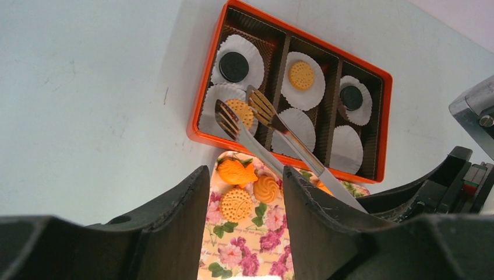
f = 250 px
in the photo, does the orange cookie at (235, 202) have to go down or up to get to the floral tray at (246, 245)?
Down

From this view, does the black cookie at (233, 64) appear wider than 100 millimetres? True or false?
False

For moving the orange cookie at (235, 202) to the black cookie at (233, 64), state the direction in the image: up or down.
Up

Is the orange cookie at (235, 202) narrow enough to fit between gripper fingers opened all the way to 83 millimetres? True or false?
True

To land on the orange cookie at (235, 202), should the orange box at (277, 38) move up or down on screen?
Down

